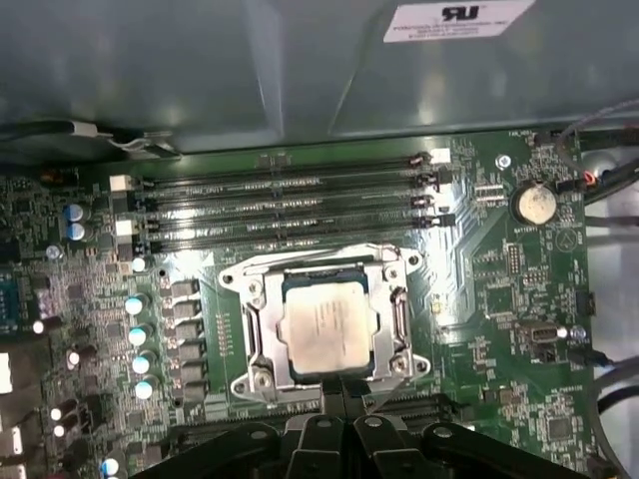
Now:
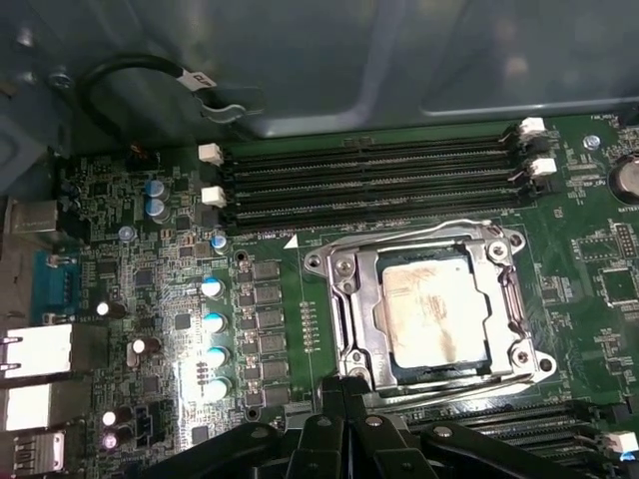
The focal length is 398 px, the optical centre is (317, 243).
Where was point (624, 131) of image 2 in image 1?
[538, 149]
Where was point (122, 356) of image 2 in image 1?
[63, 359]
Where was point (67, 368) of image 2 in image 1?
[10, 389]
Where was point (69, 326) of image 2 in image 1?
[7, 355]
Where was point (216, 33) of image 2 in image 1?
[96, 106]
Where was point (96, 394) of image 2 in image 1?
[45, 390]
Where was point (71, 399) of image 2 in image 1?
[21, 402]
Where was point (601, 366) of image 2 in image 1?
[469, 367]
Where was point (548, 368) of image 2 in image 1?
[424, 369]
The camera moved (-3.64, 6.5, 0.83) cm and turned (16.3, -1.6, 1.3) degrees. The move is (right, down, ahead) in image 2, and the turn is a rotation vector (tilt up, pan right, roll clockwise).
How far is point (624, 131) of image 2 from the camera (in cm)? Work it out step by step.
Match in image 1: (538, 149)
Lens distortion: small
Corrected for the turn = (538, 149) rotated by (-16.3, 1.6, -1.3) degrees = (546, 258)
Disparity in y = 258 - 131 = 127 px
Pixels from centre = 258 - 243 = 15 px
Depth = (focal length · move down - pixels from centre · move ahead) / disparity = (398 · 6.5 - 15 · 0.83) / 127 = (2587 - 12.45) / 127 = 2574.55 / 127 = 20.3 cm
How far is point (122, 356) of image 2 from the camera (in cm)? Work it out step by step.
Match in image 1: (63, 359)
Lens distortion: small
Corrected for the turn = (63, 359) rotated by (-16.3, 1.6, -1.3) degrees = (49, 500)
Disparity in y = 500 - 356 = 144 px
Pixels from centre = 500 - 243 = 257 px
Depth = (focal length · move down - pixels from centre · move ahead) / disparity = (398 · 6.5 - 257 · 0.83) / 144 = (2587 - 213.31) / 144 = 2373.69 / 144 = 16.5 cm
